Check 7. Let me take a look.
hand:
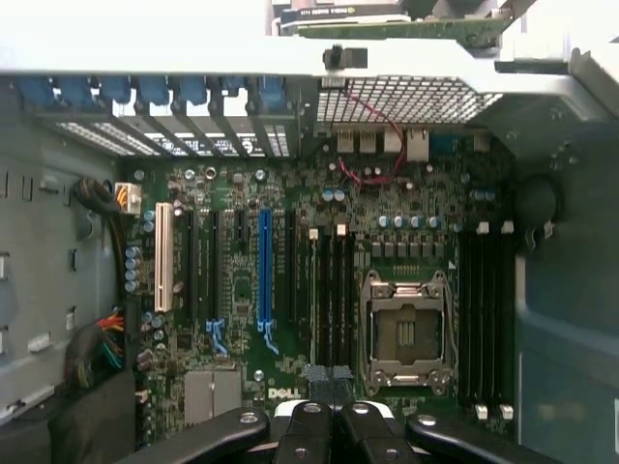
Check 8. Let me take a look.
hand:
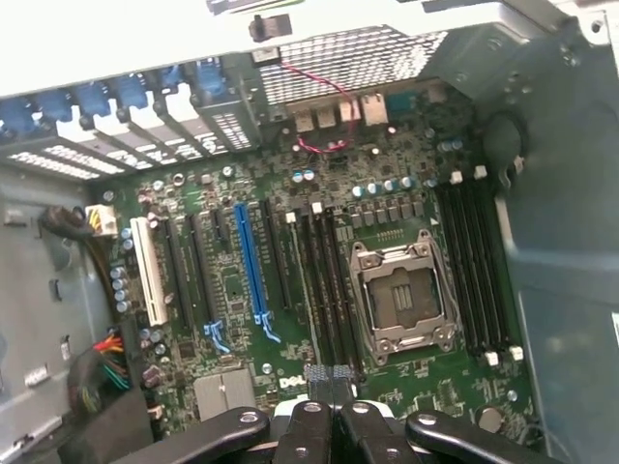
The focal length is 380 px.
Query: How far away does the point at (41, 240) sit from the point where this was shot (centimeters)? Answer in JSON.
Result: {"estimate_cm": 25.1}
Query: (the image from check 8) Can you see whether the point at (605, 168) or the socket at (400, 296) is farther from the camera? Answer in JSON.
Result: {"estimate": "socket at (400, 296)"}
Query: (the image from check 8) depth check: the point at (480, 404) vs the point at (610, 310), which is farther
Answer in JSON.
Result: {"estimate": "point at (480, 404)"}
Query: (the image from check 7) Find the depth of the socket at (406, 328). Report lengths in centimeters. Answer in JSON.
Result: {"estimate_cm": 31.6}
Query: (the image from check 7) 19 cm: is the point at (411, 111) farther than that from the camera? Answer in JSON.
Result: {"estimate": true}
